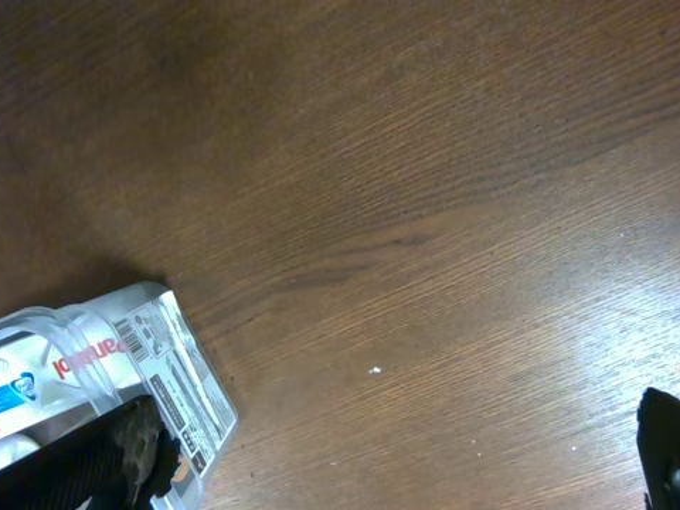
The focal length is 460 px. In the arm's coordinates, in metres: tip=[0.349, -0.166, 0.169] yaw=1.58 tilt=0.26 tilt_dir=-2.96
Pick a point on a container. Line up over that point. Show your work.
Container: pixel (36, 373)
Where the gripper would land: (398, 259)
Error right in the image ≈ -0.208 m
Error up in the image ≈ -0.064 m
Image right, in the arm's axes = (cos(yaw), sin(yaw)) = (cos(1.58), sin(1.58)) = (-0.009, 1.000)
Image up, in the arm's axes = (-sin(yaw), cos(yaw)) = (-1.000, -0.009)
Move = error right * image right + error up * image up = -0.208 * (-0.009, 1.000) + (-0.064) * (-1.000, -0.009) = (0.066, -0.207) m
Goal = tip + move = (0.349, -0.166) + (0.066, -0.207) = (0.415, -0.373) m
Distance to move = sqrt(0.066^2 + (-0.207)^2) = 0.217 m
Lined up before moving (within 0.02 m)? 0.217 >= 0.02, so no
